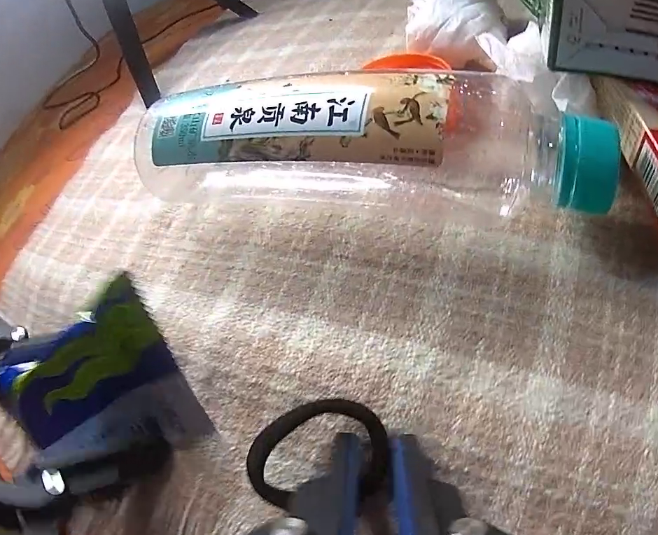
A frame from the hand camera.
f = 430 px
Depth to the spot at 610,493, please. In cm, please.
8.8
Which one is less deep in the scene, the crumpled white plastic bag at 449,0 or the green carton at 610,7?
green carton
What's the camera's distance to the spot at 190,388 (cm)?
14.1
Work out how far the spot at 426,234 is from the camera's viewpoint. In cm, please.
15.4
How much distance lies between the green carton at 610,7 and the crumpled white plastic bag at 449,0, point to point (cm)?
9.0
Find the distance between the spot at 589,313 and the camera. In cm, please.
11.8
